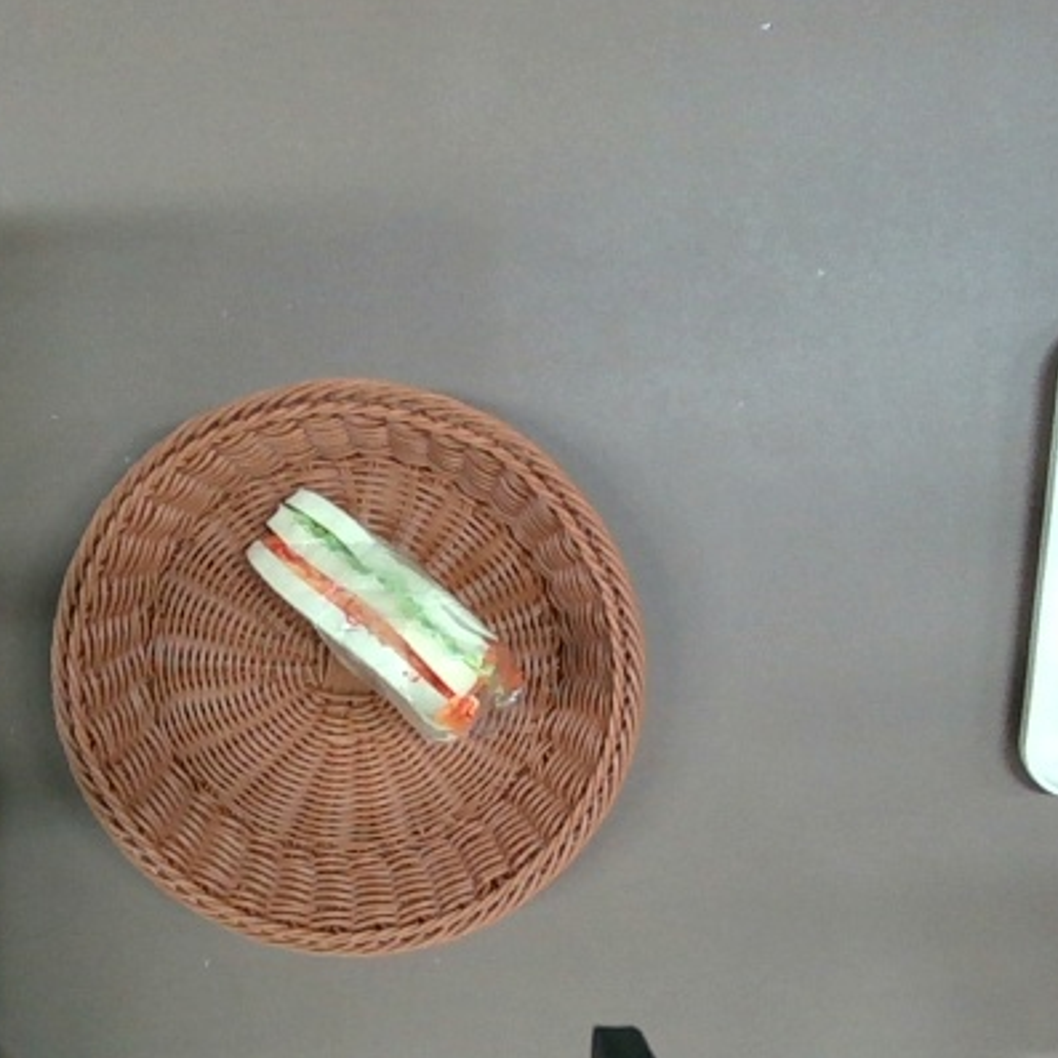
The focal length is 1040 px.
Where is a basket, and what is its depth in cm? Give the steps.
Pixel: (153, 768)
Edge pixels: (51, 668), (643, 668)
Apparent size = 643 - 51 = 592 px
True size: about 29.1 cm
Distance from the camera = focal length * true size / apparent size = 1040 * 29.1 / 592 = 51.1 cm
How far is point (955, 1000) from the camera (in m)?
0.616
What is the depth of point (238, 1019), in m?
0.605
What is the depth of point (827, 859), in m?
0.595
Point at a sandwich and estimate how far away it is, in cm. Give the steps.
Pixel: (382, 611)
Edge pixels: (346, 657), (425, 575)
Apparent size = sqrt((425 - 346)^2 + (657 - 575)^2) = 114 px
True size: about 5.1 cm
Distance from the camera = focal length * true size / apparent size = 1040 * 5.1 / 114 = 46.5 cm
